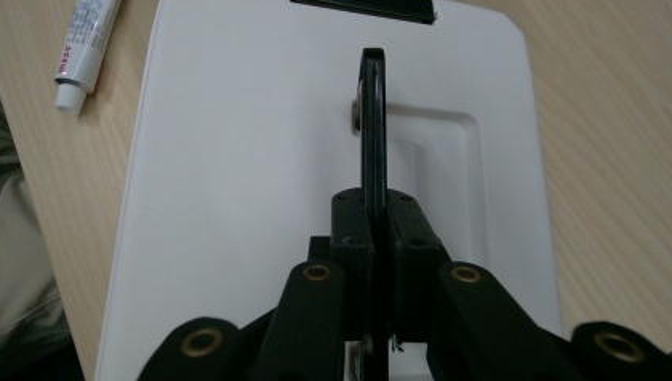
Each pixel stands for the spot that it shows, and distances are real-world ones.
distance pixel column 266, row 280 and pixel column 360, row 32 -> From pixel column 266, row 280 to pixel column 360, row 32 it is 11.1 centimeters.
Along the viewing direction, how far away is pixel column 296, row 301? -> The z-distance from the camera to pixel column 296, row 301 is 6.1 centimeters.
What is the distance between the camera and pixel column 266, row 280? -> As far as I can tell, pixel column 266, row 280 is 11.3 centimeters from the camera.
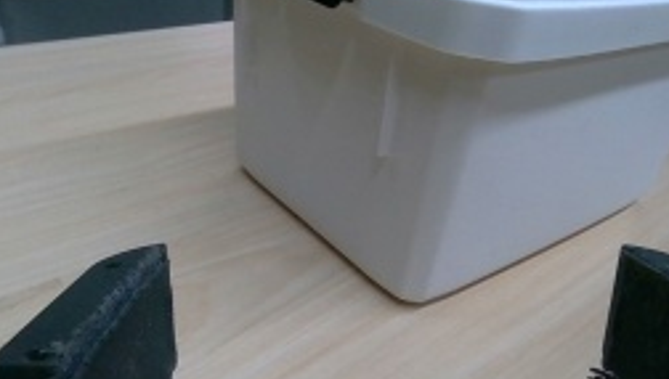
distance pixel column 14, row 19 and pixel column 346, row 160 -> From pixel column 14, row 19 to pixel column 346, row 160 it is 140.3 centimeters.
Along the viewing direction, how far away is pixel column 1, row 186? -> The z-distance from the camera to pixel column 1, row 186 is 31.0 centimeters.
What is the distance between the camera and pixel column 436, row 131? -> As far as I can tell, pixel column 436, row 131 is 21.4 centimeters from the camera.
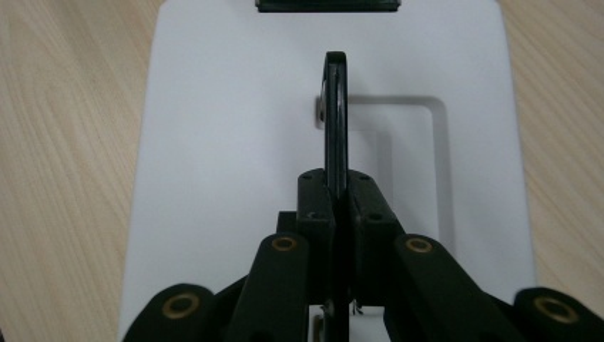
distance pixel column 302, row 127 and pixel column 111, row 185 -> From pixel column 302, row 127 to pixel column 111, row 185 it is 11.2 centimeters.
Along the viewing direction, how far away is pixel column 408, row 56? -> The z-distance from the camera to pixel column 408, row 56 is 14.7 centimeters.
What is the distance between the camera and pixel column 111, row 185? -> As far as I can tell, pixel column 111, row 185 is 16.7 centimeters from the camera.
